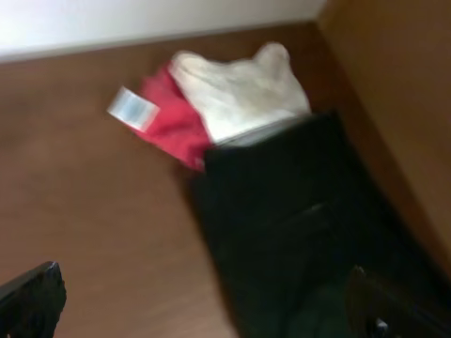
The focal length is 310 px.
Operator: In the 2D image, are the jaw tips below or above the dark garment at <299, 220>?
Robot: Below.
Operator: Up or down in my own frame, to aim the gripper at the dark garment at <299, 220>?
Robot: Down.
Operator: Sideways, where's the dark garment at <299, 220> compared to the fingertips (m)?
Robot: Right: 0.109 m.
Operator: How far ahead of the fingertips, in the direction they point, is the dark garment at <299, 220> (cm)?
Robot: Approx. 22.5 cm.
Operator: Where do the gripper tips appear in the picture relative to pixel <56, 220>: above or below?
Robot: Below.
